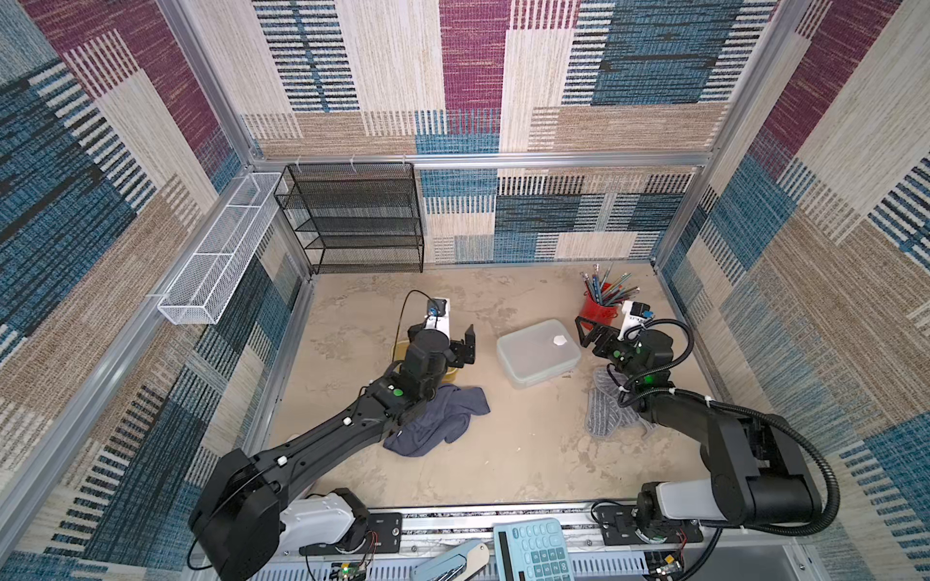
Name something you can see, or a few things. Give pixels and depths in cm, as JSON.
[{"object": "teal calculator", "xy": [522, 546], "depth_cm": 71.5}, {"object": "black mesh shelf rack", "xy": [342, 217], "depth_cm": 111.3}]
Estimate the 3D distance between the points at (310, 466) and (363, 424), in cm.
8.6
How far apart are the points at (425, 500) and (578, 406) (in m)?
0.42
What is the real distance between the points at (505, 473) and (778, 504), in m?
0.50
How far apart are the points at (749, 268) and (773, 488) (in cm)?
60.4
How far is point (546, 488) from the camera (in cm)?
80.4
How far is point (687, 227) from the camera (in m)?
1.11
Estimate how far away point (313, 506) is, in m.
0.57
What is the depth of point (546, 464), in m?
0.83
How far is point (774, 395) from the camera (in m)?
0.81
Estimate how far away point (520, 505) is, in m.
0.80
